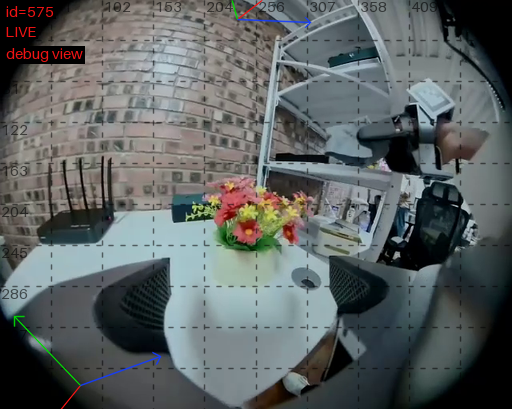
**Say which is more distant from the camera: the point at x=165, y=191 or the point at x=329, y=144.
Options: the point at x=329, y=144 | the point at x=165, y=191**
the point at x=165, y=191

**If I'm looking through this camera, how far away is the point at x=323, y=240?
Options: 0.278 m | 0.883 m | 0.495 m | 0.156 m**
0.495 m

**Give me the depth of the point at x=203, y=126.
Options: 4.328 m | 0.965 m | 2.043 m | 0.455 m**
0.455 m

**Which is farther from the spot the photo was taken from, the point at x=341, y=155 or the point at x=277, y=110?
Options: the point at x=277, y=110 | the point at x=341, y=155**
the point at x=277, y=110

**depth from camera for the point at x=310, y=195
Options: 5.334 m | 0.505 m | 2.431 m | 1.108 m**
1.108 m

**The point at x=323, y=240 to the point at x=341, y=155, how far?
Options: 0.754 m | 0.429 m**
0.429 m

